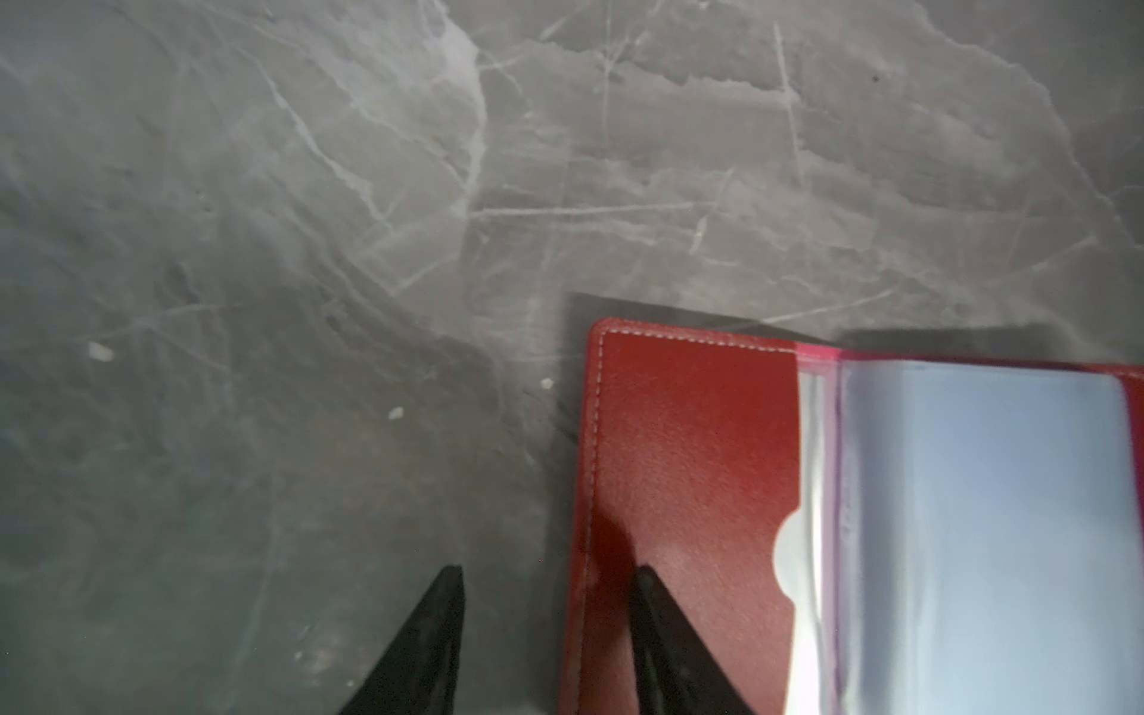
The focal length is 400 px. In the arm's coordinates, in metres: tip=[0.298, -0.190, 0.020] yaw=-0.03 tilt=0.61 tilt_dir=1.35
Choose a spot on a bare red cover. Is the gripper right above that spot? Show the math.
Bare red cover: pixel (681, 463)
Going straight down, the gripper lands at: (544, 576)
Gap right in the image ~ 0.032 m
Gap up in the image ~ 0.028 m
Image right, in the arm's axes = (cos(yaw), sin(yaw)) = (cos(-0.03), sin(-0.03)) = (1.000, -0.030)
Image up, in the arm's axes = (-sin(yaw), cos(yaw)) = (0.030, 1.000)
Move = gap right * image right + gap up * image up = 0.032 * (1.000, -0.030) + 0.028 * (0.030, 1.000) = (0.033, 0.027) m
Target = tip + move = (0.298, -0.190) + (0.033, 0.027) = (0.331, -0.163) m
Distance to move = sqrt(0.033**2 + 0.027**2) = 0.043 m
Lined up (within 0.02 m)? 0.043 >= 0.02, so no
